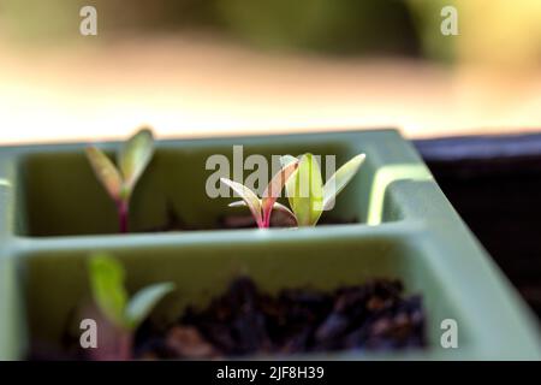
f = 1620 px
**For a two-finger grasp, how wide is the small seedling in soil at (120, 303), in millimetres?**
16 mm

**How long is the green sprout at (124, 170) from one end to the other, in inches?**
1.0 in

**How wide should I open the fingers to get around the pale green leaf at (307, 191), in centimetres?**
0.8 cm

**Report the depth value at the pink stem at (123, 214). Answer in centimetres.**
39.5 cm

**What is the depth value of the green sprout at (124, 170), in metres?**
0.394 m

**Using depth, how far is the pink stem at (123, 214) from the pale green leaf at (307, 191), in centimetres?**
5.3 cm

